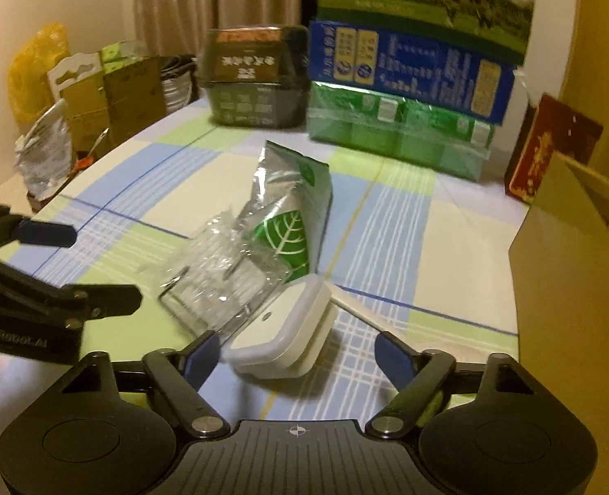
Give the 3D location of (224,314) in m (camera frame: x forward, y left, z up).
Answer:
(0.186, 0.050, -0.042)

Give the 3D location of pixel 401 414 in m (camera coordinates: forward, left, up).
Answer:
(0.059, -0.022, -0.037)

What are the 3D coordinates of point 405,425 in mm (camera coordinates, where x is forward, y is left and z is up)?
(56, -22, -38)

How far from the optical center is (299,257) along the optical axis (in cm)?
23.8

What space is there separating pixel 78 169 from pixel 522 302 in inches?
44.29

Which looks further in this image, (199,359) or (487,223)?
(487,223)

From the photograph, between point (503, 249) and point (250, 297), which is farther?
point (503, 249)

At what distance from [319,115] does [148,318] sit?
0.336 m

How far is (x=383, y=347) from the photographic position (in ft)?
0.396

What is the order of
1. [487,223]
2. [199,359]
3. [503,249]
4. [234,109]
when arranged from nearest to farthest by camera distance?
[199,359] → [503,249] → [487,223] → [234,109]

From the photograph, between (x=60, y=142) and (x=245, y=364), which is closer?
(x=245, y=364)

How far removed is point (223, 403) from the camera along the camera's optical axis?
17.0 centimetres

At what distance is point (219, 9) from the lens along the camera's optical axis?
3.585ft

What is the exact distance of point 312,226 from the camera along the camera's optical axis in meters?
0.260

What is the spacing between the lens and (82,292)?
0.372ft

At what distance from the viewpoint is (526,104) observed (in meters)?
0.315

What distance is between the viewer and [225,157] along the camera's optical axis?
396 millimetres

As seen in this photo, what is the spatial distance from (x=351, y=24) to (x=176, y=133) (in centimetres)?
32.5

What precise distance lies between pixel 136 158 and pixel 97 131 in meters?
0.735

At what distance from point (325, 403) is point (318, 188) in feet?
0.636

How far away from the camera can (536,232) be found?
0.721 feet

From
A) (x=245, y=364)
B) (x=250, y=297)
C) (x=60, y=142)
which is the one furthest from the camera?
(x=60, y=142)

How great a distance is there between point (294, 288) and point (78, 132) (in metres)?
1.169
